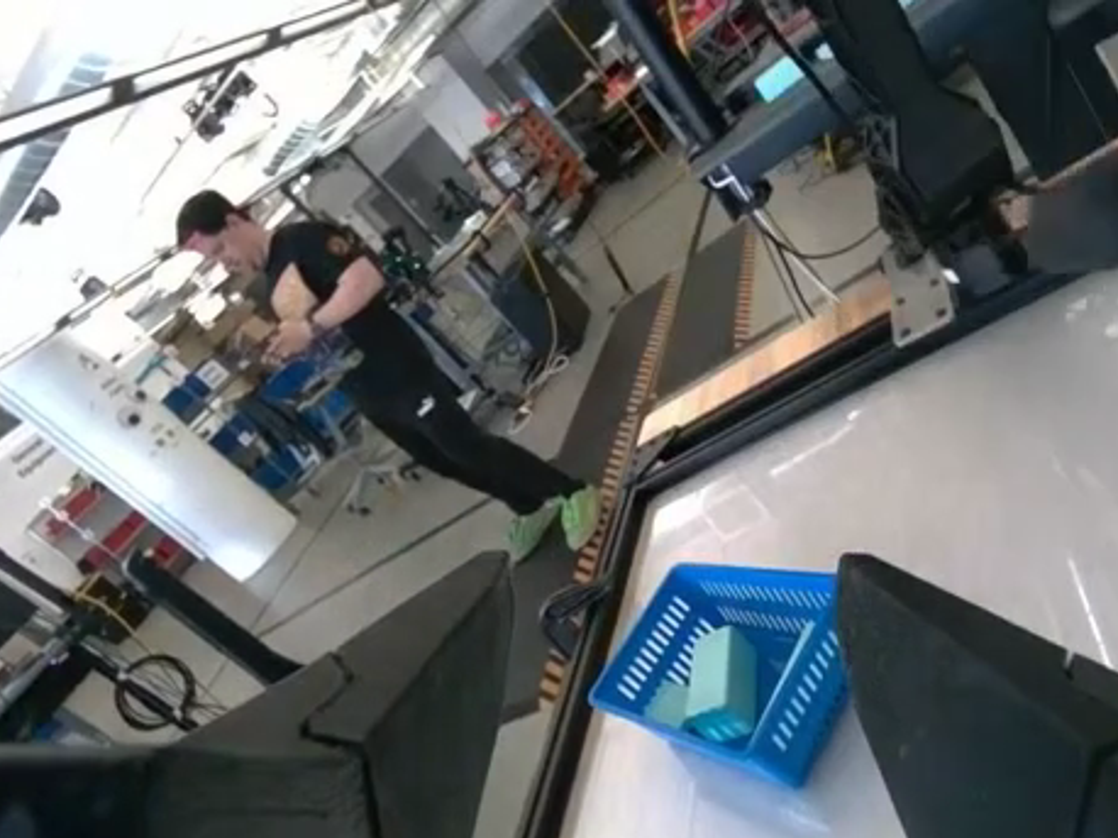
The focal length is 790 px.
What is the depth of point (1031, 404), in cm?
50.7
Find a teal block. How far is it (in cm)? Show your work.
Position in the image: (721, 707)
Opposite edges: (692, 684), (755, 684)
Apparent size = 755 - 692 = 63 px
Real size ≈ 3.8 cm
Distance from the camera = focal length * real size / apparent size = 790 * 3.8 / 63 = 47.7 cm
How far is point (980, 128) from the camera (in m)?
0.52
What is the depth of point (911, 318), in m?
0.64
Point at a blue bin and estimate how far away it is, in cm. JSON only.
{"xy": [753, 599], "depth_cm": 50.4}
